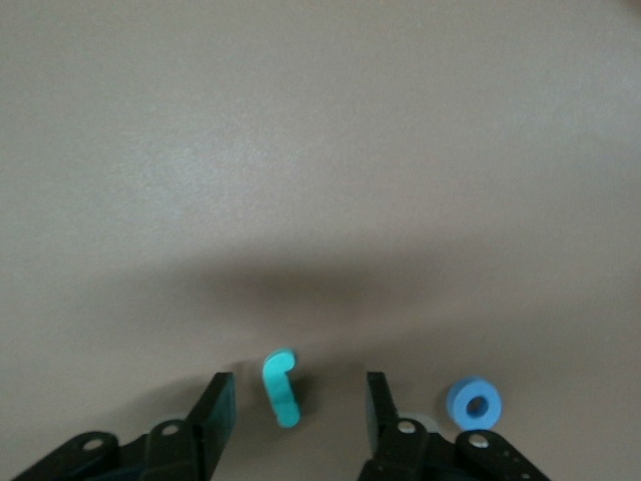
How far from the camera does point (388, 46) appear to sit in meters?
0.180

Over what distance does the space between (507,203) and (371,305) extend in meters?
0.084

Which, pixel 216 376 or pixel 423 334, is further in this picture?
pixel 423 334

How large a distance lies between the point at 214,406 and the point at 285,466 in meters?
0.070

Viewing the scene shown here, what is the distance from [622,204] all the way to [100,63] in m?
0.259

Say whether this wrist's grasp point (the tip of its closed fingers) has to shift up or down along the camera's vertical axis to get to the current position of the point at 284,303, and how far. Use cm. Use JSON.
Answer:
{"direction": "up", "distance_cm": 3.6}

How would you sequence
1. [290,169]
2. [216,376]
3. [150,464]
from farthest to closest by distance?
[290,169], [216,376], [150,464]

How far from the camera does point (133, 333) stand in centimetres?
16.8

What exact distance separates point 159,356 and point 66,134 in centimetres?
10.2

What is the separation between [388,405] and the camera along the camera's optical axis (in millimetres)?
130

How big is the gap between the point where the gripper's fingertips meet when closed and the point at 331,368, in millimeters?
23

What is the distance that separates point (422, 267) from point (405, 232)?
0.019 metres

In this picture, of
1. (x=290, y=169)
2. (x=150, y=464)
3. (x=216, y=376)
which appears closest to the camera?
(x=150, y=464)

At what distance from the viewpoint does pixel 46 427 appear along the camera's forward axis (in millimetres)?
165

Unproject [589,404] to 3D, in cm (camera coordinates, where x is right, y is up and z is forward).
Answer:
(14.0, -8.4, 20.2)

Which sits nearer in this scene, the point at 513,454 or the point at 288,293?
the point at 513,454

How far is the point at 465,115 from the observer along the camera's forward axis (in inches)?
7.34

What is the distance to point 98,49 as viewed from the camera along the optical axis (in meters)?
0.162

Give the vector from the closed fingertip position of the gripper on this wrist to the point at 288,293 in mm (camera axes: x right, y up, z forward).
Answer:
(-6, 40, 13)

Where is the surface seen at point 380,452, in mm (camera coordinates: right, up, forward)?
(14, -53, 99)

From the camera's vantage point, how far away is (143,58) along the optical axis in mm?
165

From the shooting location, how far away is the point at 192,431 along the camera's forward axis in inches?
4.60

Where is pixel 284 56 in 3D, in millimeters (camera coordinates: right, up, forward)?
(-17, 84, 173)

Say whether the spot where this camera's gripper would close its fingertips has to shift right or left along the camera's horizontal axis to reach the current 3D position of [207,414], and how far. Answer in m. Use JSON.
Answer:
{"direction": "left", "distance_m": 0.028}

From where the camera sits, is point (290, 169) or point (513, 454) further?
point (290, 169)

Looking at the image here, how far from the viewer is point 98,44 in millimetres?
162

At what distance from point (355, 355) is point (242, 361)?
52 mm
